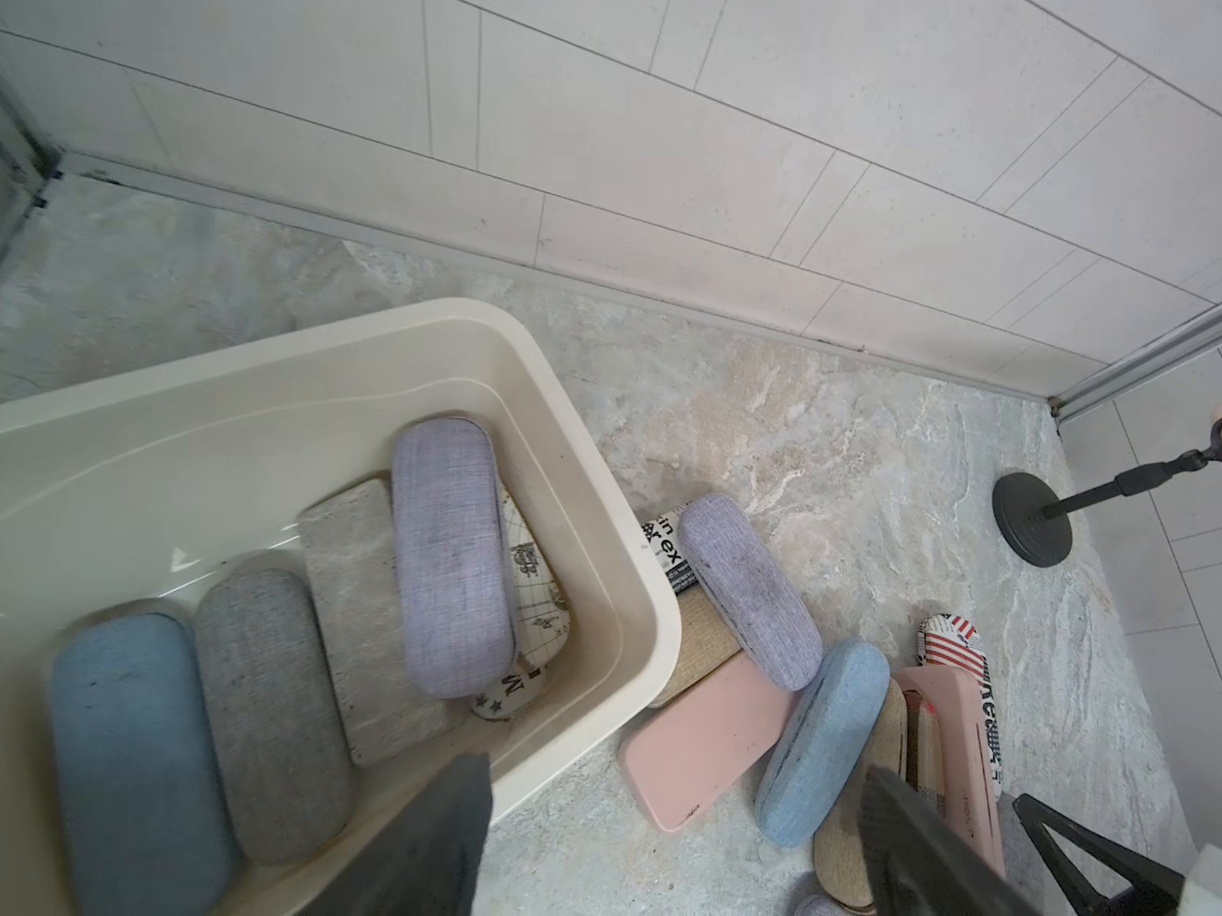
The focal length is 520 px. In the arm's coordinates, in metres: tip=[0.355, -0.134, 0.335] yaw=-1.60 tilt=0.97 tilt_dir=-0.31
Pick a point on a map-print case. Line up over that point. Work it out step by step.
Map-print case: pixel (532, 580)
Going straight down, the gripper lands at: (549, 754)
Offset right in the picture ≈ -0.005 m
Offset up in the picture ≈ 0.095 m
Picture right, in the arm's axes = (cos(yaw), sin(yaw)) = (cos(-1.60), sin(-1.60)) = (-0.029, -1.000)
Picture up, in the arm's axes = (-sin(yaw), cos(yaw)) = (1.000, -0.029)
Move = offset right * picture right + offset up * picture up = -0.005 * (-0.029, -1.000) + 0.095 * (1.000, -0.029) = (0.095, 0.002) m
Target = tip + move = (0.355, -0.134) + (0.095, 0.002) = (0.450, -0.132) m
Length of the move = sqrt(0.095^2 + 0.002^2) = 0.095 m
Lined up before the move (within 0.02 m)? 0.095 >= 0.02, so no
